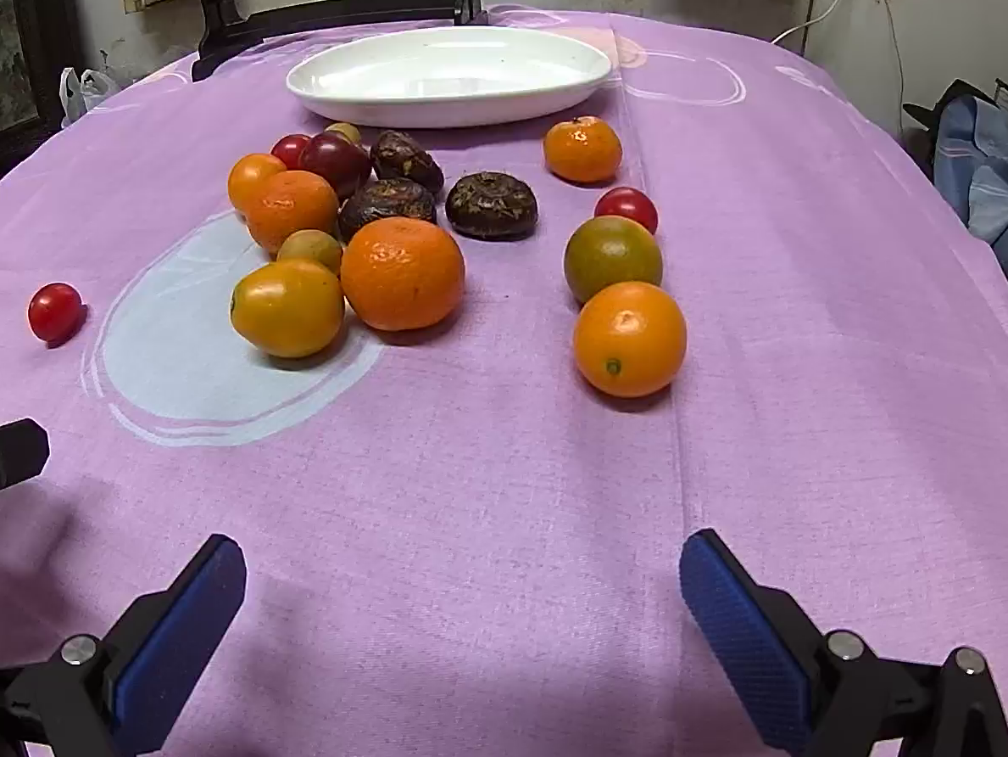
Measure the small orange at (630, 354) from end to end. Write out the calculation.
True size ≈ 3.6 cm
Endpoints: (630, 281), (630, 397)
Apparent size = 397 − 281 = 116 px
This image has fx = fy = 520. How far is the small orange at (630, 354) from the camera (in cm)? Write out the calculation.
Distance from the camera = focal length × true size ÷ apparent size = 520 × 3.6 ÷ 116 = 16.1 cm
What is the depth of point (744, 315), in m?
0.186
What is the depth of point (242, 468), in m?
0.156
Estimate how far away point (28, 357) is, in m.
0.199
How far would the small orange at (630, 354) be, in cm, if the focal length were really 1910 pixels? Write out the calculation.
Distance from the camera = focal length × true size ÷ apparent size = 1910 × 3.6 ÷ 116 = 59.3 cm
